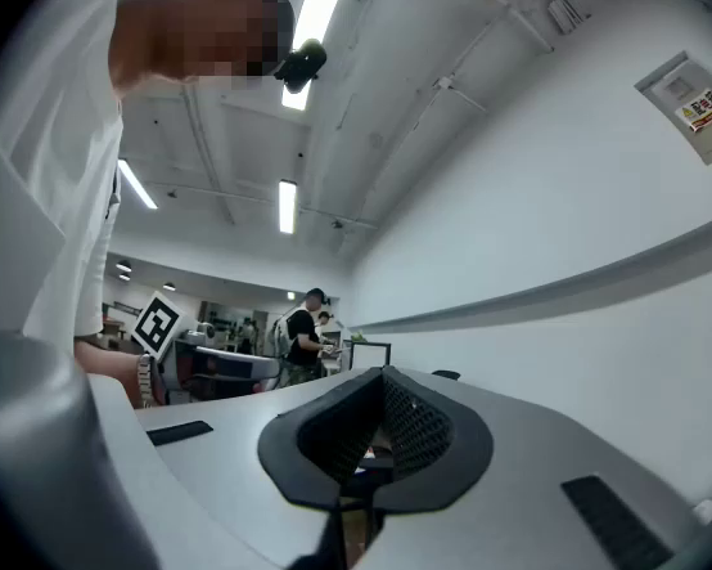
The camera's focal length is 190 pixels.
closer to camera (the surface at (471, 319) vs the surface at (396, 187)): The surface at (471, 319)
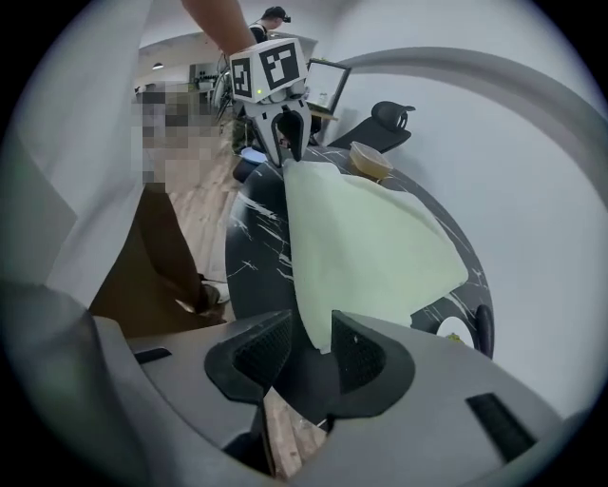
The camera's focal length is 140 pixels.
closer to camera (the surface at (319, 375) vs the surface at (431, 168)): The surface at (319, 375)
